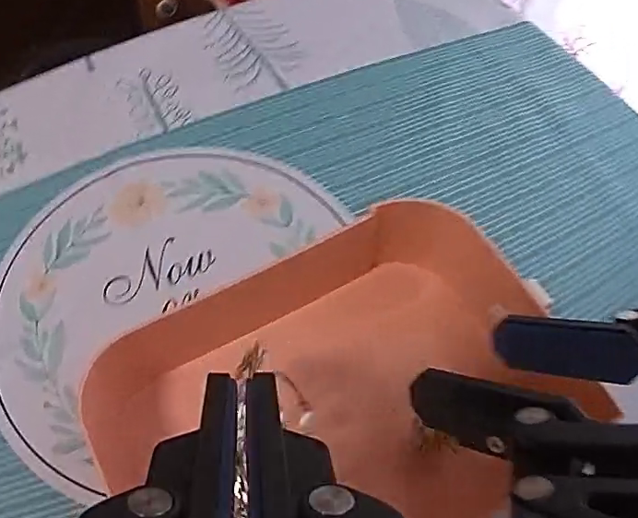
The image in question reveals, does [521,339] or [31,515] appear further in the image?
[31,515]

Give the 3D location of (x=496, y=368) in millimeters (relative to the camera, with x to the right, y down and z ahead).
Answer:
(83, 50, 250)

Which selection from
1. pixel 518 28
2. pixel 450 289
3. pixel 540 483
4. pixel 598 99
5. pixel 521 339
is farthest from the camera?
pixel 518 28

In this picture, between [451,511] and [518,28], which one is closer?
[451,511]

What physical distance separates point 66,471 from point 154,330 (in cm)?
8.1

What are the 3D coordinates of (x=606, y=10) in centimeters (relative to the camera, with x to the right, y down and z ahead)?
(29.6, -24.0, 47.6)

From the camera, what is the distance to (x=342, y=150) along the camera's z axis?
0.33m

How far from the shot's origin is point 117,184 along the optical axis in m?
0.31

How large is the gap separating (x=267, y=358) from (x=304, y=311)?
0.03 metres

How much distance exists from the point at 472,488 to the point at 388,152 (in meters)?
0.19

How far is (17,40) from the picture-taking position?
77.0 cm

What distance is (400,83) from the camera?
36.2 centimetres

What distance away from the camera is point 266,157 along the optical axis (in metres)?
0.32

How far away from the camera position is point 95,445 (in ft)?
0.62

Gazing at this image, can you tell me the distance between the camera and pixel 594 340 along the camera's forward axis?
0.505 ft

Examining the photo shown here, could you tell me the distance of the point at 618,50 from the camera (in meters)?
0.48

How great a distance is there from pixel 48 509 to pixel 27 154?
22.5cm

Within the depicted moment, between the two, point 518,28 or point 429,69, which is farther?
point 518,28

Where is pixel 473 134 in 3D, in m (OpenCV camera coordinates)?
(0.097, -0.076, 0.337)

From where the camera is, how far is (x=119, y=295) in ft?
0.89

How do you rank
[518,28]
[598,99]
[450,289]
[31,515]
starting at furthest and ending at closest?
[518,28] → [598,99] → [450,289] → [31,515]

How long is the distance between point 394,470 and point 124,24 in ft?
2.81

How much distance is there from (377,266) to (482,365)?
71mm
